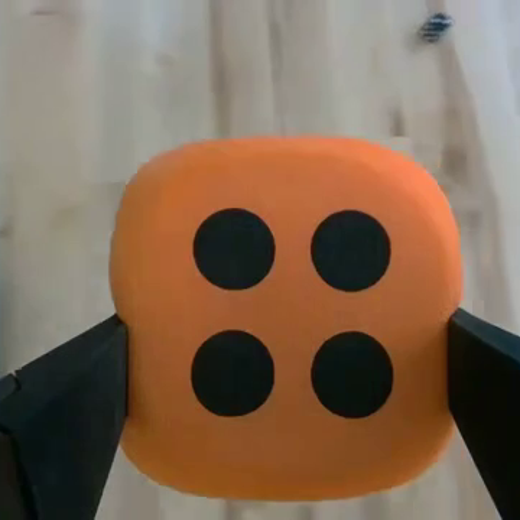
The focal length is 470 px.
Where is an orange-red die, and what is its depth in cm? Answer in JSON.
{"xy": [286, 262], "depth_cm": 9.7}
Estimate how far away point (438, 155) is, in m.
0.325
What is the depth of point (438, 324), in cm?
9.9
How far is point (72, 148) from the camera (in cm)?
30.3
